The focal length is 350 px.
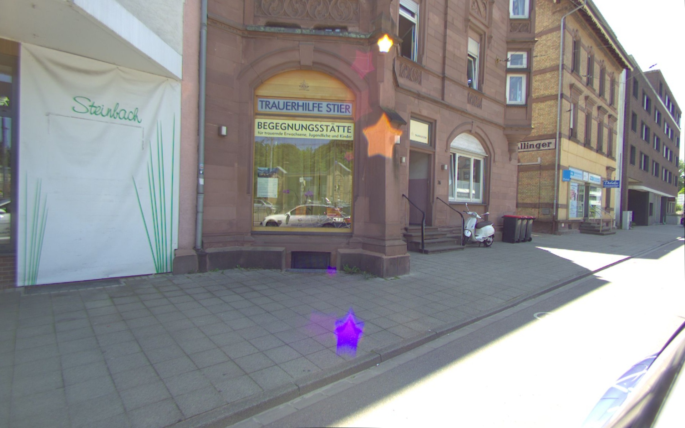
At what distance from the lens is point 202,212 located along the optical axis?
6509 millimetres

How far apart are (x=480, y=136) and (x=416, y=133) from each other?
382 cm

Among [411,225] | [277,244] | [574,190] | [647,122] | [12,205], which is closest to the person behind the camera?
[12,205]

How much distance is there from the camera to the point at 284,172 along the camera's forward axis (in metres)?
7.81

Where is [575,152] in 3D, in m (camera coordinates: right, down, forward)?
(13.98, -3.28, 20.84)

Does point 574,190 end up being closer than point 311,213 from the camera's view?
No

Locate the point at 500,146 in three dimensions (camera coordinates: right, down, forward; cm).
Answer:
(656, -248, 1428)

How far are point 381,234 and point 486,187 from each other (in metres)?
8.74

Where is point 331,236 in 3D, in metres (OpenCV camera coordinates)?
(-0.14, 0.53, 7.38)

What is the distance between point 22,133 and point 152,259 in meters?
2.46

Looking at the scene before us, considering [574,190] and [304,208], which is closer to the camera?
[304,208]

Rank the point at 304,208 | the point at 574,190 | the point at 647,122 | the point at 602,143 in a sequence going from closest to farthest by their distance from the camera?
the point at 304,208, the point at 574,190, the point at 602,143, the point at 647,122

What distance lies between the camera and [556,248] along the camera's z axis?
1272 centimetres

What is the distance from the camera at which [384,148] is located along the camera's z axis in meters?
6.92

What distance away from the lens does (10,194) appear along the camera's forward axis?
4.96 m

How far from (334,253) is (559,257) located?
726 cm

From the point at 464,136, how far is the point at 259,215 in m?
8.50

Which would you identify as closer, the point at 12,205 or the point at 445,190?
the point at 12,205

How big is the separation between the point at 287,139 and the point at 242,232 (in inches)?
87.7

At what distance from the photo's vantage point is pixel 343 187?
24.6 feet

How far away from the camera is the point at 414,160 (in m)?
12.0

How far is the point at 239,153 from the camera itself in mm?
6995

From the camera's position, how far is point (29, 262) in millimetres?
4946
